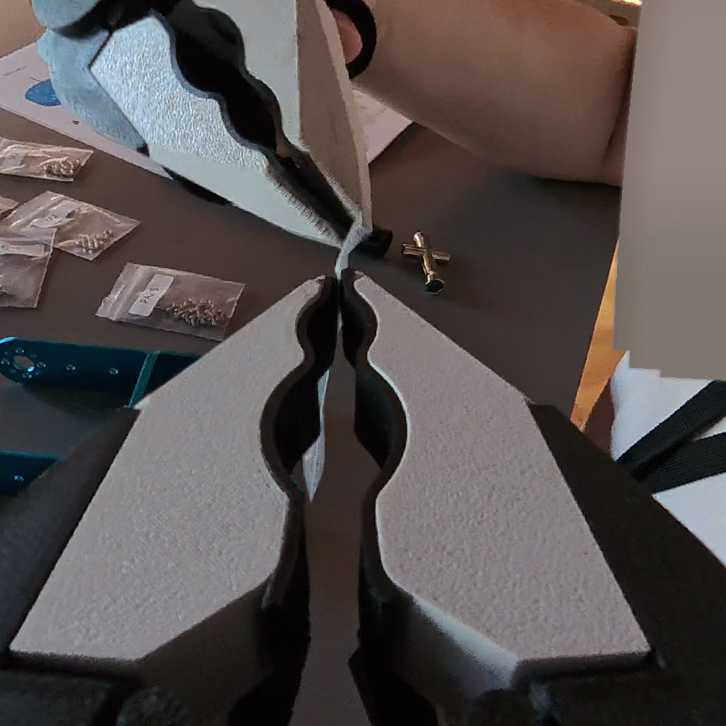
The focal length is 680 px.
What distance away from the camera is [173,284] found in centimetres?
32.7

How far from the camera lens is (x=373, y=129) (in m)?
0.461

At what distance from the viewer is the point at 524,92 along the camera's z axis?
14.51 inches

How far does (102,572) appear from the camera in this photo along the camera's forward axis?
7.3cm

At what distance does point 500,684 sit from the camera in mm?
65

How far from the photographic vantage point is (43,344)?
25.9 cm

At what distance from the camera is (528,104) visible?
374mm

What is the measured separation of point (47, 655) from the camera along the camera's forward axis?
6.5 centimetres

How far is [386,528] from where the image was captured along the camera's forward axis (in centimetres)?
7.8
